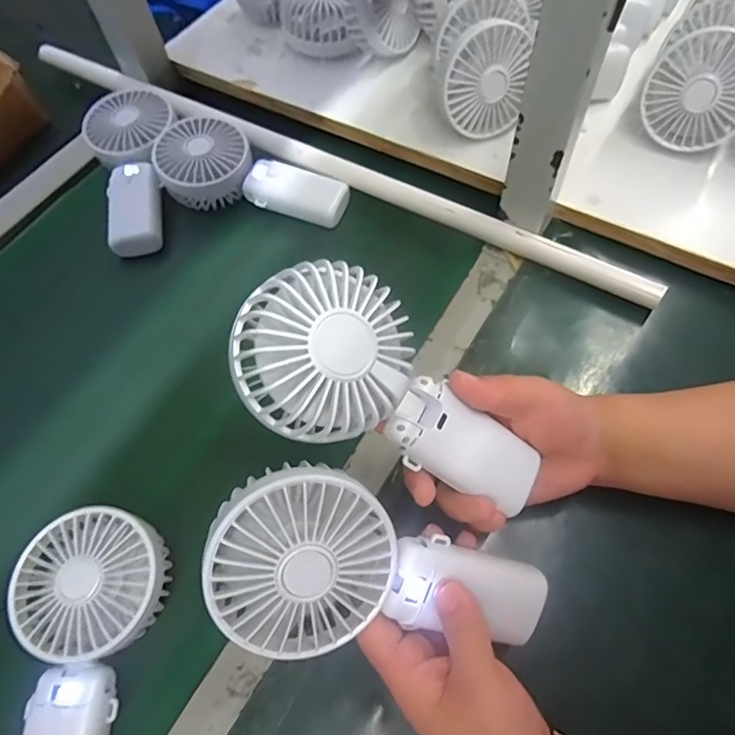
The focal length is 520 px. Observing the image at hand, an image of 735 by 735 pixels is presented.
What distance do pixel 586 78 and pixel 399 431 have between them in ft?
0.813

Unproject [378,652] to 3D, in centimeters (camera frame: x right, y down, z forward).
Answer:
(0.6, 14.3, 25.5)

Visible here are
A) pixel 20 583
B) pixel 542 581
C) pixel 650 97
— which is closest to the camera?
pixel 542 581

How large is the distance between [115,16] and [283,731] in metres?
0.621

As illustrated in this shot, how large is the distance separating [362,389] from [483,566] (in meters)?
0.122

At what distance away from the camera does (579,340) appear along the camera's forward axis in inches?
16.18

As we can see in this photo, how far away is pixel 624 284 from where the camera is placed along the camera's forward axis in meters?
0.412

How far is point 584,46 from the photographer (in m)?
0.309

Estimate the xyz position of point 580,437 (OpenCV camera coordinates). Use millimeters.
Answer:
(125, 41, 299)

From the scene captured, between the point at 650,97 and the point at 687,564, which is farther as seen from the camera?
the point at 650,97

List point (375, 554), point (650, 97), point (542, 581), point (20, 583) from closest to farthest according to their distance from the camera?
point (375, 554) < point (542, 581) < point (20, 583) < point (650, 97)

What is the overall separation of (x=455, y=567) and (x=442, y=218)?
30.2 centimetres

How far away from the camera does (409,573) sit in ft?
0.854

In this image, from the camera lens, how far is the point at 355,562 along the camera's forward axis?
0.241 metres

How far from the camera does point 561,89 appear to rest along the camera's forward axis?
1.104ft

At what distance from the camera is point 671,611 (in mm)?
321

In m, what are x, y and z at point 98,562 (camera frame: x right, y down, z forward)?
(-0.165, 0.120, 0.319)

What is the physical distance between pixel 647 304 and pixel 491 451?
0.218m

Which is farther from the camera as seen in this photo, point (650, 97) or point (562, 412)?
point (650, 97)

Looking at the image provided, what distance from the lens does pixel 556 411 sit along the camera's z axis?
0.288 meters

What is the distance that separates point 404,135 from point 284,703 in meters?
0.481

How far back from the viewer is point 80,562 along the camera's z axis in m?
0.319

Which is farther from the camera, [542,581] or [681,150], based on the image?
[681,150]
